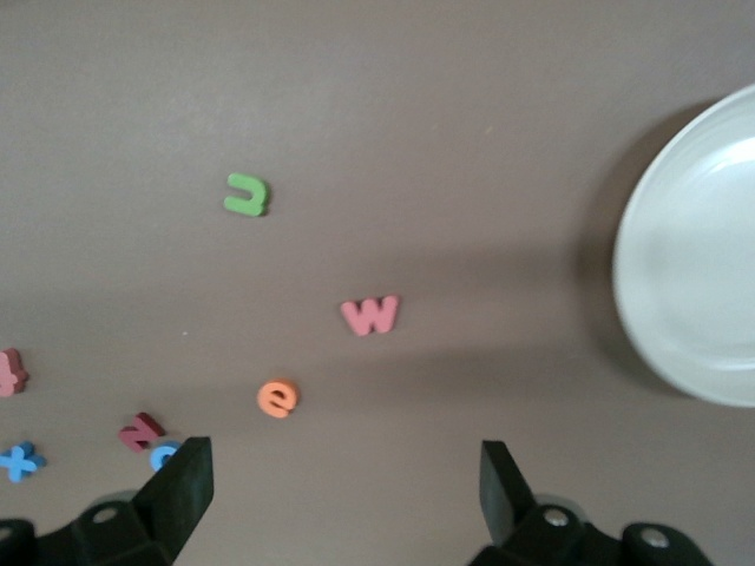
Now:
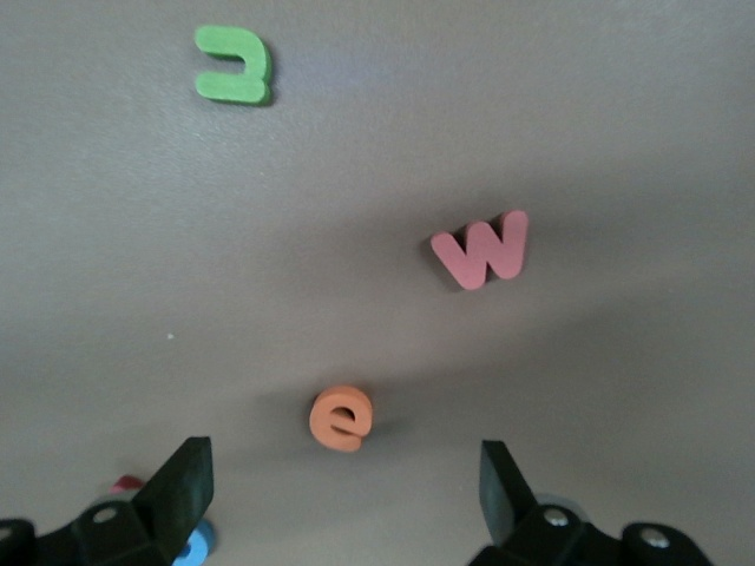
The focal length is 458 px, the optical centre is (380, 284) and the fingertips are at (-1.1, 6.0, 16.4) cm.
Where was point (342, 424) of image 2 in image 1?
[277, 401]
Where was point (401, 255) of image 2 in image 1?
[324, 310]
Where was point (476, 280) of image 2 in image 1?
[364, 330]
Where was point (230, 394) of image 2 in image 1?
[213, 373]
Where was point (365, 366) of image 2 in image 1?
[295, 368]
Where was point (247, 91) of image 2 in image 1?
[251, 209]
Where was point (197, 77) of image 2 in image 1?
[225, 198]
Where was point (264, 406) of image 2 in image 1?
[232, 383]
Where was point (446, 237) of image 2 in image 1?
[350, 304]
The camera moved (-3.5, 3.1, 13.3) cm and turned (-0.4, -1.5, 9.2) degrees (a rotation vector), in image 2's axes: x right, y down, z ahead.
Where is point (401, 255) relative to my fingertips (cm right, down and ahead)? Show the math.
In image 1: (324, 310)
Lens distortion: small
Corrected for the turn = (324, 310) rotated by (0.4, 1.5, -9.2) degrees = (341, 314)
Shift in x = 341 - 401 = -60 px
Pixels from centre = 341 - 380 = -39 px
Depth = (focal length * move right - pixels from centre * move ahead) / shift = (458 * (-3.5) - (-39) * 13.3) / (-60) = (-1603 - (-518.7)) / (-60) = -1084.3 / (-60) = 18.1 cm
Right of the camera = (x - centre x) * depth / focal length = (401 - 380) * 18.1 / 458 = 0.8 cm
Down from the camera = (y - centre y) * depth / focal length = (255 - 284) * 18.1 / 458 = -1.1 cm
Offset = (right, down, depth) - fingertips = (0.8, -1.1, 18.1) - (-1.1, 6.0, 16.4) = (1.9, -7.1, 1.7) cm
Between the fingers? no
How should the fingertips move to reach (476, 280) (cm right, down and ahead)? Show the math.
In image 1: (364, 330)
Lens distortion: small
Corrected for the turn = (364, 330) rotated by (0.4, 1.5, -9.2) degrees = (383, 328)
Shift in x = 383 - 476 = -93 px
Pixels from centre = 383 - 380 = 3 px
Depth = (focal length * move right - pixels from centre * move ahead) / shift = (458 * (-3.5) - 3 * 13.3) / (-93) = (-1603 - 39.9) / (-93) = -1642.9 / (-93) = 17.7 cm
Right of the camera = (x - centre x) * depth / focal length = (476 - 380) * 17.7 / 458 = 3.7 cm
Down from the camera = (y - centre y) * depth / focal length = (280 - 284) * 17.7 / 458 = -0.2 cm
Offset = (right, down, depth) - fingertips = (3.7, -0.2, 17.7) - (-1.1, 6.0, 16.4) = (4.8, -6.2, 1.3) cm
Between the fingers? no
